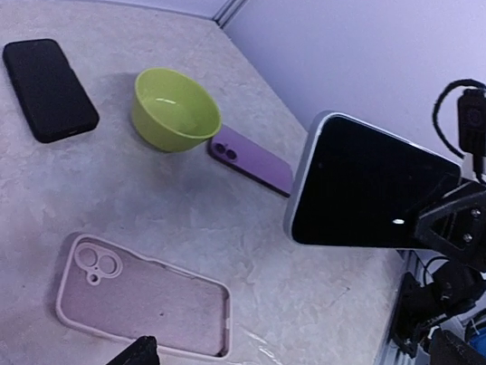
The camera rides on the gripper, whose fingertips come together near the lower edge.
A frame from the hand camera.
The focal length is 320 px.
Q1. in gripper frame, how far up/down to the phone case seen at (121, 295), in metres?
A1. 0.081 down

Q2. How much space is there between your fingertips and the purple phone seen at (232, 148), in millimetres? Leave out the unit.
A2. 364

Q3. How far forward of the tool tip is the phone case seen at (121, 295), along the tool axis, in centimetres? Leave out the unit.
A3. 10.3

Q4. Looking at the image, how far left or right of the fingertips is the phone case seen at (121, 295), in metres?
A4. 0.135 to the left

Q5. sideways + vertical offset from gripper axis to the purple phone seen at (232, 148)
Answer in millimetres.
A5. 79 to the left, 43 down

